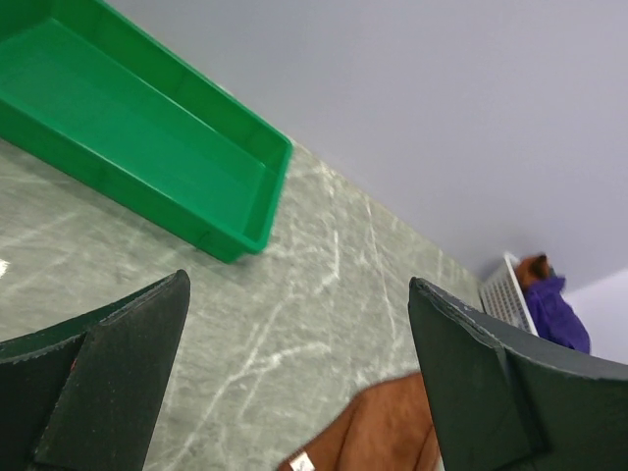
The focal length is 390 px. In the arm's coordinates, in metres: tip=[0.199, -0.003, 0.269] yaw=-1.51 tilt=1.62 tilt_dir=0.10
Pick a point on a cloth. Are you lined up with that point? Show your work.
Cloth: pixel (383, 432)
Going straight down, the gripper lands at: (96, 436)
Gap right in the picture: about 0.326 m
Gap up in the picture: about 0.065 m
Picture right, in the arm's axes = (cos(yaw), sin(yaw)) = (cos(-1.51), sin(-1.51)) = (0.061, -0.998)
Picture up, in the arm's axes = (-sin(yaw), cos(yaw)) = (0.998, 0.061)
Move = gap right * picture right + gap up * picture up = 0.326 * (0.061, -0.998) + 0.065 * (0.998, 0.061) = (0.085, -0.321) m
Target = tip + move = (0.199, -0.003) + (0.085, -0.321) = (0.284, -0.324) m
Distance to move = sqrt(0.085^2 + (-0.321)^2) = 0.332 m
Lined up (within 0.02 m)? 0.332 >= 0.02, so no
